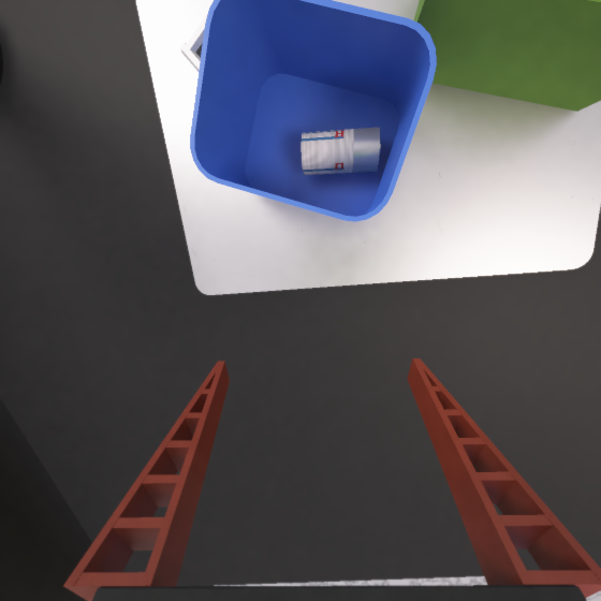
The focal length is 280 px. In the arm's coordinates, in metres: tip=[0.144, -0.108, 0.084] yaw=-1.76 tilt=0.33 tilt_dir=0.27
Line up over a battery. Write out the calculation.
Battery: pixel (340, 151)
Going straight down, the gripper lands at: (330, 305)
Offset right in the image ≈ 0.006 m
Offset up in the image ≈ 0.111 m
Image right, in the arm's axes = (cos(yaw), sin(yaw)) = (cos(-1.76), sin(-1.76)) = (-0.188, -0.982)
Image up, in the arm's axes = (-sin(yaw), cos(yaw)) = (0.982, -0.188)
Move = offset right · image right + offset up · image up = 0.006 · (-0.188, -0.982) + 0.111 · (0.982, -0.188) = (0.108, -0.027) m
New position = tip + move = (0.144, -0.108) + (0.108, -0.027) = (0.252, -0.135) m
Distance to move = √(0.108² + (-0.027)²) = 0.111 m
Lined up before moving (within 0.02 m)? 0.111 ≥ 0.02, so no
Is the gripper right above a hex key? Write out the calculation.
Hex key: pixel (194, 45)
Going straight down, the gripper lands at: (330, 305)
Offset right in the image ≈ -0.096 m
Offset up in the image ≈ 0.188 m
Image right, in the arm's axes = (cos(yaw), sin(yaw)) = (cos(-1.76), sin(-1.76)) = (-0.188, -0.982)
Image up, in the arm's axes = (-sin(yaw), cos(yaw)) = (0.982, -0.188)
Move = offset right · image right + offset up · image up = -0.096 · (-0.188, -0.982) + 0.188 · (0.982, -0.188) = (0.203, 0.059) m
New position = tip + move = (0.144, -0.108) + (0.203, 0.059) = (0.347, -0.049) m
Distance to move = √(0.203² + 0.059²) = 0.211 m
Lined up (within 0.02 m)? 0.211 ≥ 0.02, so no
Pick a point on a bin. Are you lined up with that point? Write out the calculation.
Bin: pixel (307, 87)
Going straight down, the gripper lands at: (330, 305)
Offset right in the image ≈ -0.018 m
Offset up in the image ≈ 0.158 m
Image right, in the arm's axes = (cos(yaw), sin(yaw)) = (cos(-1.76), sin(-1.76)) = (-0.188, -0.982)
Image up, in the arm's axes = (-sin(yaw), cos(yaw)) = (0.982, -0.188)
Move = offset right · image right + offset up · image up = -0.018 · (-0.188, -0.982) + 0.158 · (0.982, -0.188) = (0.159, -0.012) m
New position = tip + move = (0.144, -0.108) + (0.159, -0.012) = (0.303, -0.120) m
Distance to move = √(0.159² + (-0.012)²) = 0.159 m
Lined up (within 0.02 m)? 0.159 ≥ 0.02, so no
